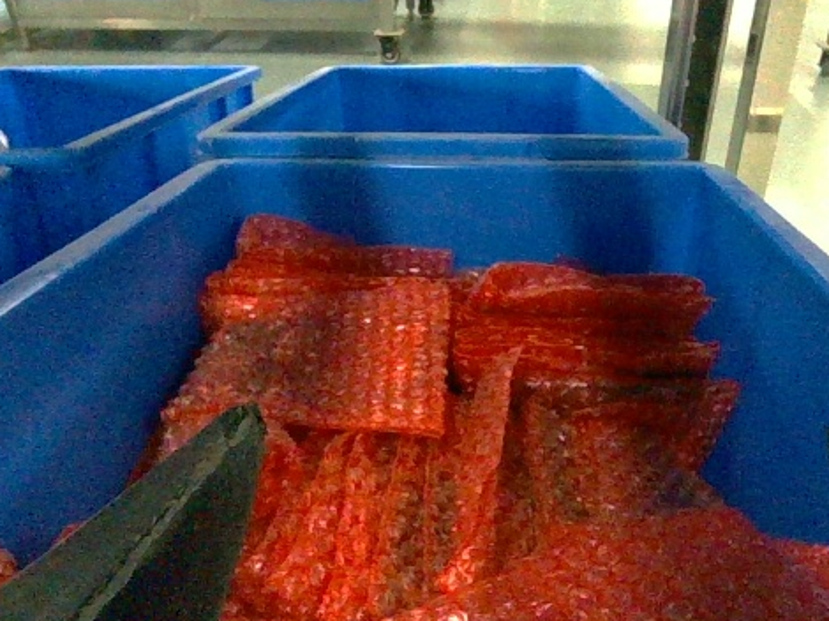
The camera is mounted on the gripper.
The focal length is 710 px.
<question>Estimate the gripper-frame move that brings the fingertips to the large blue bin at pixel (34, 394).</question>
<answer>You'd move 185 mm to the left, 113 mm down and 134 mm forward.</answer>
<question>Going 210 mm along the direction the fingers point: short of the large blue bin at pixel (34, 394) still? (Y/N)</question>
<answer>N</answer>
